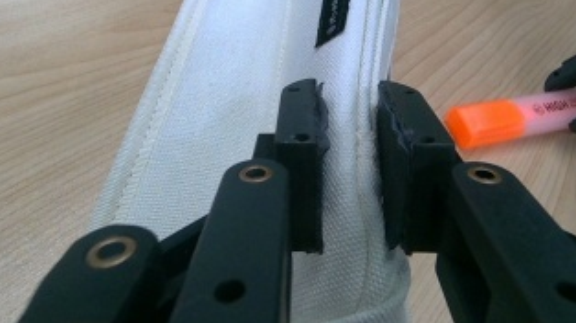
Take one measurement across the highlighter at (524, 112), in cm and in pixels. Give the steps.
True span: about 2.2 cm
Edge pixels: (522, 98), (529, 134)
Span in the image = sqrt((529 - 522)^2 + (134 - 98)^2) = 37 px
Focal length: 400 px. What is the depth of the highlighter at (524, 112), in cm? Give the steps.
Distance = focal length * true span / span in the image = 400 * 2.2 / 37 = 23.8 cm
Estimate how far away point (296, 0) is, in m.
0.216
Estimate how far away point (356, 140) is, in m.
0.110
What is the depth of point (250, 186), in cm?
7.3
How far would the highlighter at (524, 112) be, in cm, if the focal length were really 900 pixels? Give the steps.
Distance = focal length * true span / span in the image = 900 * 2.2 / 37 = 53.5 cm
